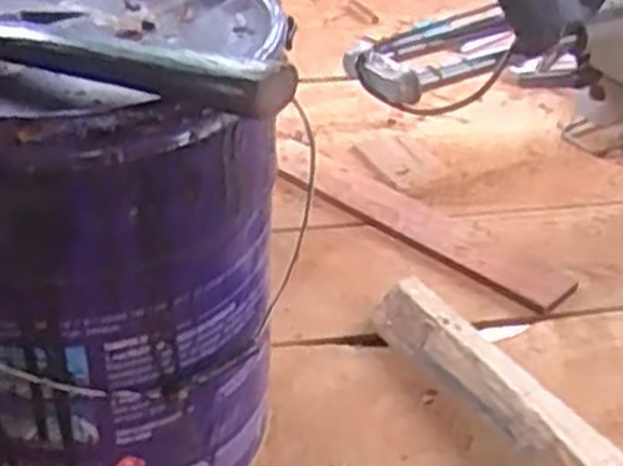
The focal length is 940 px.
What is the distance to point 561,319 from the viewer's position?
94.0 centimetres

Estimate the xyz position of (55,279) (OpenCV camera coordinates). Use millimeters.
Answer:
(-155, 28, 579)

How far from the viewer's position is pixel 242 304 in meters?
0.68

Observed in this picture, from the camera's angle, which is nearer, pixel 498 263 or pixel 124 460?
pixel 124 460

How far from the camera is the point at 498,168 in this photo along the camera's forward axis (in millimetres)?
1164

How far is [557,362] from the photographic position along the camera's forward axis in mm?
889

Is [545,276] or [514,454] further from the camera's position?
[545,276]

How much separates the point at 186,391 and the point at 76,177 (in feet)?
0.63

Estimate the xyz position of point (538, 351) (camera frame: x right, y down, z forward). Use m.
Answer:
(0.218, 0.114, 0.904)

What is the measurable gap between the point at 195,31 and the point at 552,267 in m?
0.51

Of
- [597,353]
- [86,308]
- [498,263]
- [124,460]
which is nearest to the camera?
[86,308]

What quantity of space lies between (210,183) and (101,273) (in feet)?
0.28

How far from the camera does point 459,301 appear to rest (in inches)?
37.87

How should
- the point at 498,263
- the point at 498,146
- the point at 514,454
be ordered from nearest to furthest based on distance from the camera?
the point at 514,454 → the point at 498,263 → the point at 498,146

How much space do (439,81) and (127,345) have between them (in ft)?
1.65

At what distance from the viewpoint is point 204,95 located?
1.640ft

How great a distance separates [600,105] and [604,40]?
0.15 m

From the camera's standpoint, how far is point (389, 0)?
64.19 inches

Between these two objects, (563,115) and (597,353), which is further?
(563,115)

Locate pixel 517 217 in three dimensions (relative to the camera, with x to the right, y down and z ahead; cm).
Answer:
(24.0, -1.8, 108.8)

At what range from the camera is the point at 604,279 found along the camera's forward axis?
3.274 feet

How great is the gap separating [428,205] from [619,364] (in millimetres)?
298

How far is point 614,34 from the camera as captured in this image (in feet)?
3.59
